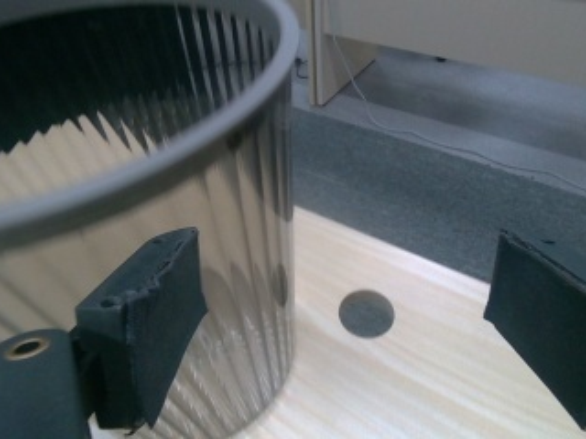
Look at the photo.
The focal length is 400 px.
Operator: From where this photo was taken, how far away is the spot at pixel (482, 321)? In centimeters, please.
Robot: 34.3 centimeters, roughly.
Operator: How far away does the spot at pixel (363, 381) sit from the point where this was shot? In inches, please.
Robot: It's about 12.4 inches away.
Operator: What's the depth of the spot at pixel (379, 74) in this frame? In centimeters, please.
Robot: Looks like 197.8 centimeters.
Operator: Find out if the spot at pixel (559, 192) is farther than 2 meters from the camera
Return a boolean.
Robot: false
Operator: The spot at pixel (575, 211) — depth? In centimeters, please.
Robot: Close to 126.9 centimeters.
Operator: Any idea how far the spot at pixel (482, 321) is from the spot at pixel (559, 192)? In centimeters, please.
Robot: Roughly 125.8 centimeters in a straight line.
